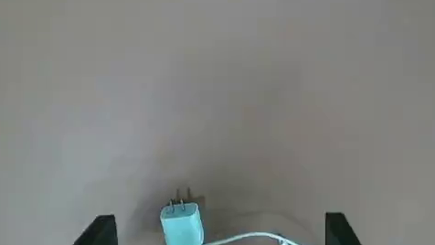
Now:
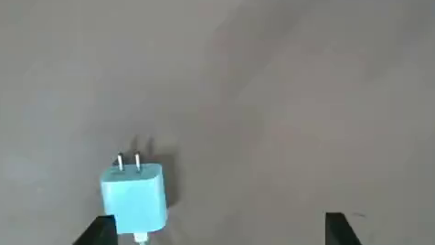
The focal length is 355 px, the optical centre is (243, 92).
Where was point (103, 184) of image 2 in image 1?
[162, 220]
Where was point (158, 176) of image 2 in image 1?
[196, 213]
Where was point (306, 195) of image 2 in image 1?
[297, 216]
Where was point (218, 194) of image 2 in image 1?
[237, 219]
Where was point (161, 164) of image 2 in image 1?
[197, 203]
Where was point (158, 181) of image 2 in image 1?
[196, 216]
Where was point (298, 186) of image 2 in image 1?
[291, 211]
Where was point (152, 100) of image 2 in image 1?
[187, 163]
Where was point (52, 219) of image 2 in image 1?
[130, 241]
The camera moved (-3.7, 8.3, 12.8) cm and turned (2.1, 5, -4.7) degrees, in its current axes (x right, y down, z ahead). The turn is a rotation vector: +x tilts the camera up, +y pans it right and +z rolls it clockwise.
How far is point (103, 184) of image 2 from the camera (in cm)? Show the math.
Same point in image 1: (162, 220)
Lens distortion: small
With the camera's turn undone = (162, 220) rotated by (-2.1, -5, 4.7) degrees = (116, 230)
Shift in y = 230 − 184 = 46 px
Pixels from centre = 230 − 92 = 138 px
Depth = (focal length × move down − pixels from centre × move ahead) / shift = (355 × 8.3 − 138 × 12.8) / 46 = (2946.5 − 1766.4) / 46 = 1180.1 / 46 = 25.7 cm
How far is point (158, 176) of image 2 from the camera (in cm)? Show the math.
Same point in image 1: (196, 213)
Lens distortion: small
With the camera's turn undone = (196, 213) rotated by (-2.1, -5, 4.7) degrees = (153, 224)
Shift in y = 224 − 176 = 48 px
Pixels from centre = 224 − 92 = 132 px
Depth = (focal length × move down − pixels from centre × move ahead) / shift = (355 × 8.3 − 132 × 12.8) / 48 = (2946.5 − 1689.6) / 48 = 1256.9 / 48 = 26.2 cm
